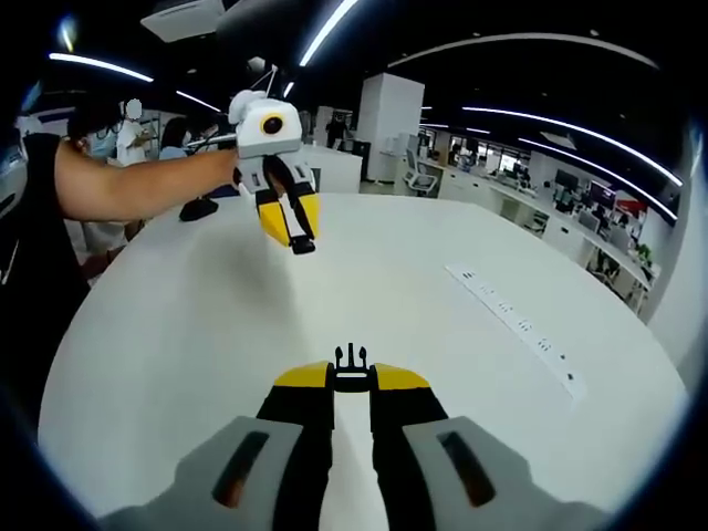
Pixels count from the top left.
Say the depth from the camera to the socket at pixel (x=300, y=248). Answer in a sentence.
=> The socket at pixel (x=300, y=248) lies at roughly 0.211 metres from the camera.
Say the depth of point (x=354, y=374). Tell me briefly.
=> Point (x=354, y=374) lies at roughly 0.123 metres from the camera.
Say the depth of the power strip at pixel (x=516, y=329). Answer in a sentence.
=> The power strip at pixel (x=516, y=329) lies at roughly 0.246 metres from the camera.
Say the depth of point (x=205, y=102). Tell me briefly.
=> Point (x=205, y=102) lies at roughly 4.153 metres from the camera.
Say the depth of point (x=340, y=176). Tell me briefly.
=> Point (x=340, y=176) lies at roughly 2.075 metres from the camera.
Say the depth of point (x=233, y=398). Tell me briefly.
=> Point (x=233, y=398) lies at roughly 0.145 metres from the camera.
